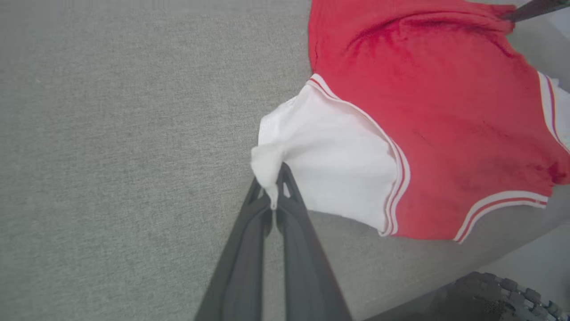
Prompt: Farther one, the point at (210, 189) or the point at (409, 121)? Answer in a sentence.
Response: Comparing how far the point at (210, 189) and the point at (409, 121) are from the camera, the farther is the point at (409, 121).

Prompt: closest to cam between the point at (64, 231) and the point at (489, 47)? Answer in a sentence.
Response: In the comparison between the point at (64, 231) and the point at (489, 47), the closer to the camera is the point at (64, 231).

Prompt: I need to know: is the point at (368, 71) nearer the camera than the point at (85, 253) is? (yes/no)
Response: No.

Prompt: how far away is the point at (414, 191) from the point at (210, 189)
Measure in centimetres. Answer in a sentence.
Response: A straight line from the point at (210, 189) to the point at (414, 191) would be 17.9 cm long.

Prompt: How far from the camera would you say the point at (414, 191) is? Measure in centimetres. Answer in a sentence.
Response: Looking through the camera, the point at (414, 191) is about 19.6 cm away.

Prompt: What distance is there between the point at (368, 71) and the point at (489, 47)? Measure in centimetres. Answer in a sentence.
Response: The Euclidean distance from the point at (368, 71) to the point at (489, 47) measures 20.7 cm.

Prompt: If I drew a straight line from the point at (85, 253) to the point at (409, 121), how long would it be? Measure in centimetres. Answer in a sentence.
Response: The point at (85, 253) and the point at (409, 121) are 30.1 cm apart.

